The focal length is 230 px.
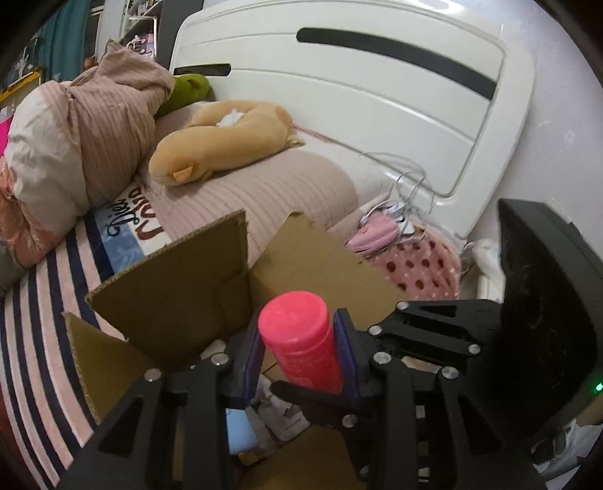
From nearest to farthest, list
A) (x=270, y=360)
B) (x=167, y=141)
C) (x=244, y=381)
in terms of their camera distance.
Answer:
(x=244, y=381), (x=270, y=360), (x=167, y=141)

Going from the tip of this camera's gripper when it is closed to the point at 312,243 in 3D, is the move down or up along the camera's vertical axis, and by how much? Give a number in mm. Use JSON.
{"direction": "up", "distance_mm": 44}

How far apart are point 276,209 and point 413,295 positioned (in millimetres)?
255

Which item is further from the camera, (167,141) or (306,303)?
(167,141)

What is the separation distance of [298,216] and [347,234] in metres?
0.195

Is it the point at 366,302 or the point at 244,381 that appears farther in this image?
the point at 366,302

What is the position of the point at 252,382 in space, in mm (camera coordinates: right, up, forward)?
(-18, -48, 77)

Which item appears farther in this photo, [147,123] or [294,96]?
[294,96]

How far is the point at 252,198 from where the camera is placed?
0.318 m

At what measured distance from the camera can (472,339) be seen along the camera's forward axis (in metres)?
0.101

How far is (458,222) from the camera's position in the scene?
44.0 centimetres

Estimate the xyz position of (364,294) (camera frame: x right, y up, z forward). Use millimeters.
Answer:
(45, -28, 158)

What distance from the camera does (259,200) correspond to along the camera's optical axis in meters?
0.316

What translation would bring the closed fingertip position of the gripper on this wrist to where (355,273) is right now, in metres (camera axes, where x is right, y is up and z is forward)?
(0.040, 0.021, 0.031)

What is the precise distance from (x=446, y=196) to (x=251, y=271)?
46.6cm

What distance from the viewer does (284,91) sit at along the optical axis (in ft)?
1.792

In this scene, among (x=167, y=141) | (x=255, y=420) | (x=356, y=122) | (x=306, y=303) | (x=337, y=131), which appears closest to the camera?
(x=306, y=303)

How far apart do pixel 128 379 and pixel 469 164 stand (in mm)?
611

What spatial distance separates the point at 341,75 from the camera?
0.440 m

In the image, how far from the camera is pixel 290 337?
0.086 m

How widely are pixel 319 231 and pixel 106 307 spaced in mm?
167

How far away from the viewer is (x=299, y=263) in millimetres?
183

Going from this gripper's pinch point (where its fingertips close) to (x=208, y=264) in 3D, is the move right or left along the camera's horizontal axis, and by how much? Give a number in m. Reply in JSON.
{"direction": "left", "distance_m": 0.070}

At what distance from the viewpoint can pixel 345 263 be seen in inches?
6.51

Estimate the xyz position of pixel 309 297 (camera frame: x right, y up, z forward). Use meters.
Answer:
(0.004, -0.019, 0.103)

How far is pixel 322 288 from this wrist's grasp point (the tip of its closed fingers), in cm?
4.6

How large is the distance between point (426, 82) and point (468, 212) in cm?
30.4
